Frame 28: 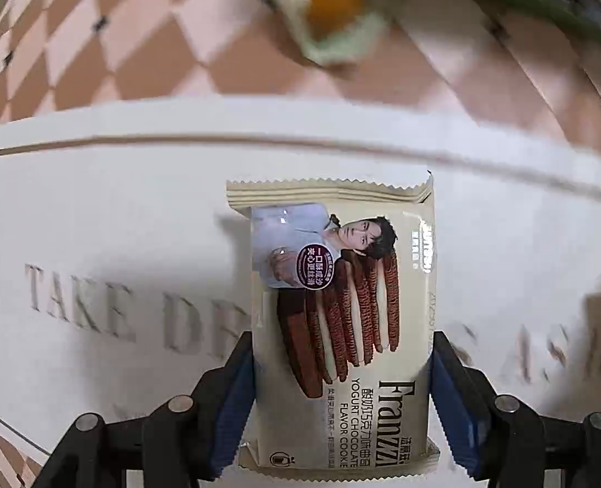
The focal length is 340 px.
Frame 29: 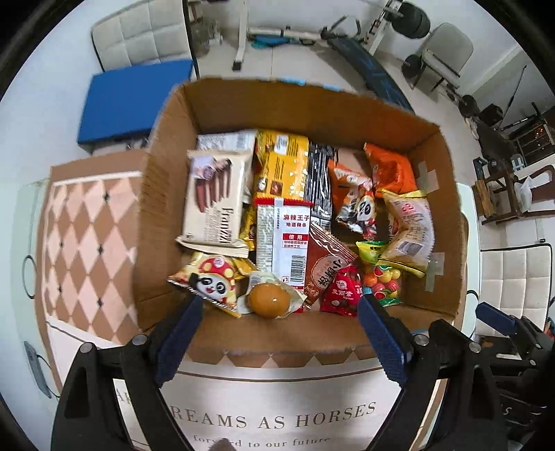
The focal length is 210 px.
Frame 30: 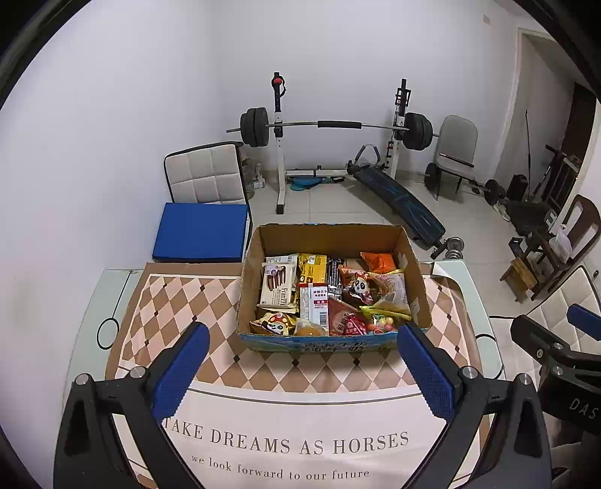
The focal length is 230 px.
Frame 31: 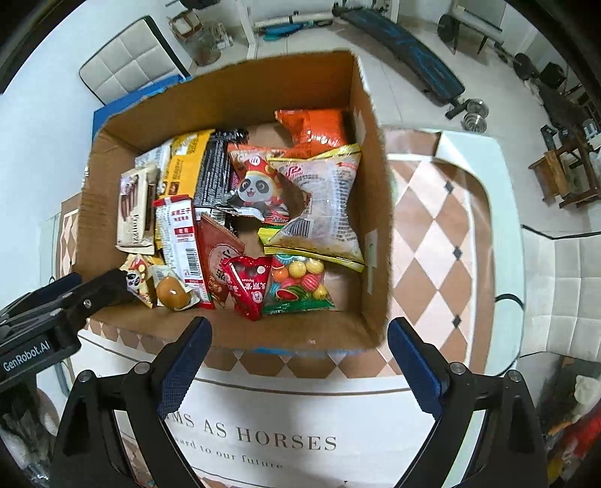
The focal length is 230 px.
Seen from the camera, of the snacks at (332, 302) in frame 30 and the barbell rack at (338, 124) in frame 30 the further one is the barbell rack.
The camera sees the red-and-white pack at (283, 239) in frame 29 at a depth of 229 mm.
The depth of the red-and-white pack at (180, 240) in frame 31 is 233 mm.
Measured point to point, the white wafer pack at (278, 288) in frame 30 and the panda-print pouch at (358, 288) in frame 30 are 167 mm apart.
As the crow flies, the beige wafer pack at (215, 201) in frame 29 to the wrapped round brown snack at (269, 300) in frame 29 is 118 mm.
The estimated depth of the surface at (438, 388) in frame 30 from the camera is 69 mm.
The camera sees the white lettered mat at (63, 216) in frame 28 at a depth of 148 mm.
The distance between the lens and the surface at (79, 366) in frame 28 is 149 mm.
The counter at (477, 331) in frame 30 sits 421 mm from the camera.
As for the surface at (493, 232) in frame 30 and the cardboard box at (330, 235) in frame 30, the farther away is the surface at (493, 232) in frame 30.
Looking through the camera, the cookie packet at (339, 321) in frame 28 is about 95 mm away.
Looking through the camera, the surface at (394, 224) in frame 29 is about 246 mm away.
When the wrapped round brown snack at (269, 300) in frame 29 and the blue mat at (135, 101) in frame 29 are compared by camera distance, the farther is the blue mat.
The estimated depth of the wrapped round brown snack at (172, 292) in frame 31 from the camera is 229 mm.
